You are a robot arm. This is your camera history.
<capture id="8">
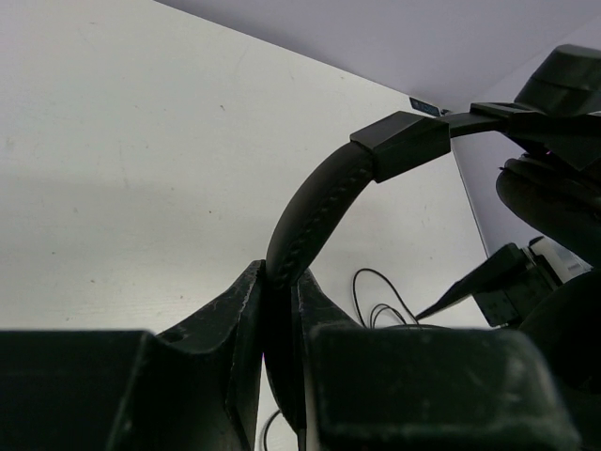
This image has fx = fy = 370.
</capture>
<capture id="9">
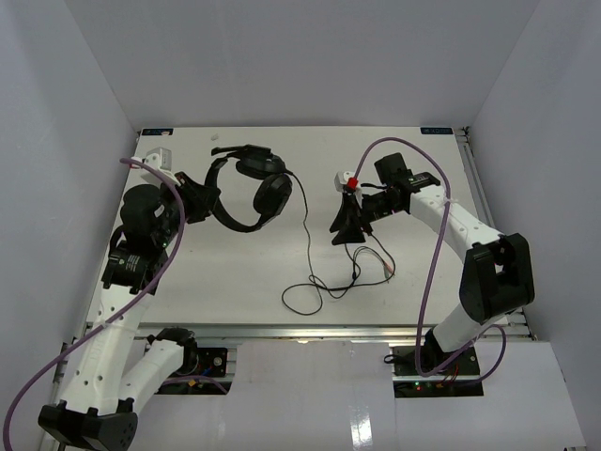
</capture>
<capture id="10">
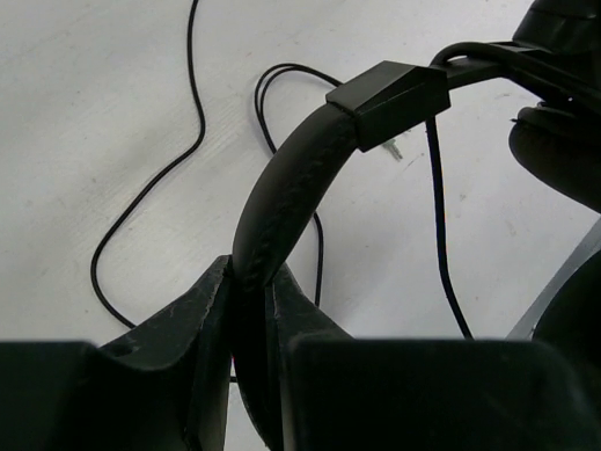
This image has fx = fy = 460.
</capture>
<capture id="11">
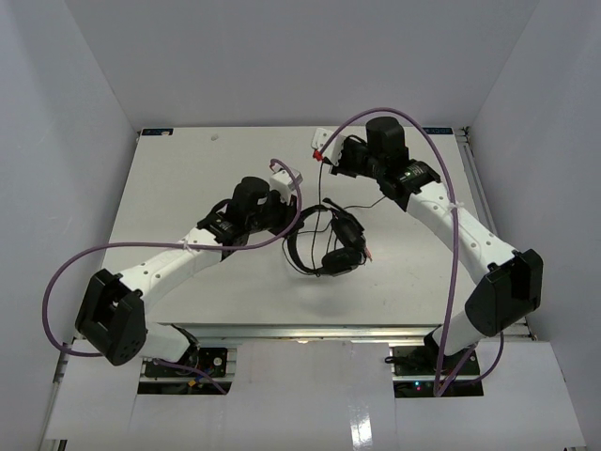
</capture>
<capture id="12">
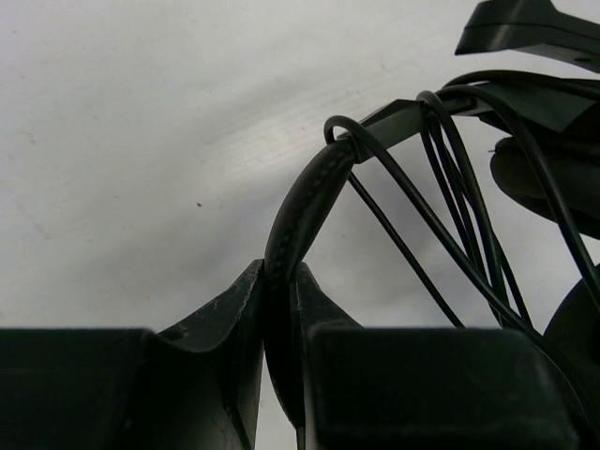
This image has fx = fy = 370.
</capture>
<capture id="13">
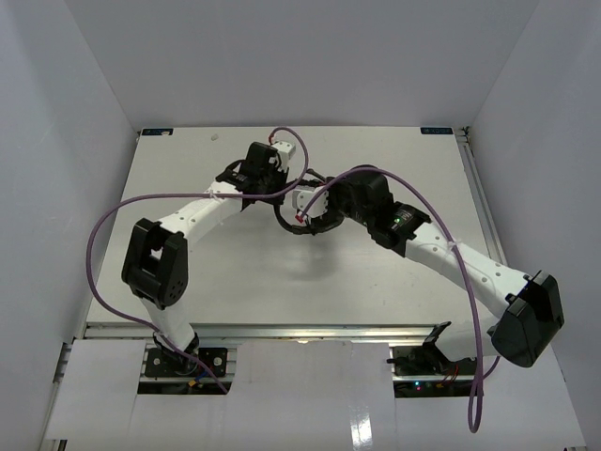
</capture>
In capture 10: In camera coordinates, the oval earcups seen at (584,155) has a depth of 126 millimeters.
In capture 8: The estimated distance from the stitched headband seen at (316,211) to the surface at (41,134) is 425 millimeters.
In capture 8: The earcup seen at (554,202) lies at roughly 119 millimeters from the camera.
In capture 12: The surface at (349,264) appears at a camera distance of 264 millimeters.
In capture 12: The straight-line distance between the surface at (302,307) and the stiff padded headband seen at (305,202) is 35 millimeters.
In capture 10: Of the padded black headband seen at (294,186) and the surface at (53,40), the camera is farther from the surface at (53,40).
